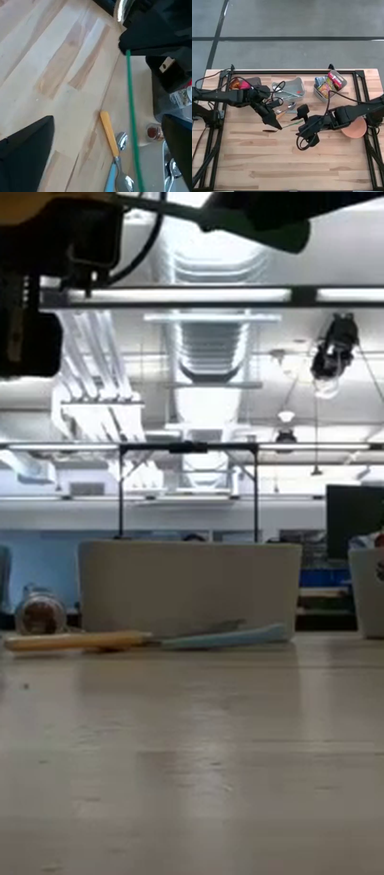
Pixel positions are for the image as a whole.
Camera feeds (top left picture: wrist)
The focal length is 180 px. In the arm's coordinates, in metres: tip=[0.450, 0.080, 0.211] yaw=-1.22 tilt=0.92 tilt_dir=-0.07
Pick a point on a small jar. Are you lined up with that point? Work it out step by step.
Small jar: at (154, 131)
Going straight down, the gripper lands at: (39, 159)
Error right in the image ≈ 0.248 m
Error up in the image ≈ 0.070 m
Image right, in the arm's axes = (cos(yaw), sin(yaw)) = (cos(-1.22), sin(-1.22)) = (0.344, -0.939)
Image up, in the arm's axes = (-sin(yaw), cos(yaw)) = (0.939, 0.344)
Move = error right × image right + error up × image up = 0.248 × (0.344, -0.939) + 0.070 × (0.939, 0.344) = (0.151, -0.209) m
New position = tip + move = (0.450, 0.080) + (0.151, -0.209) = (0.601, -0.129) m
Length of the move = √(0.151² + (-0.209)²) = 0.258 m
Lined up (within 0.02 m)? 0.258 ≥ 0.02, so no
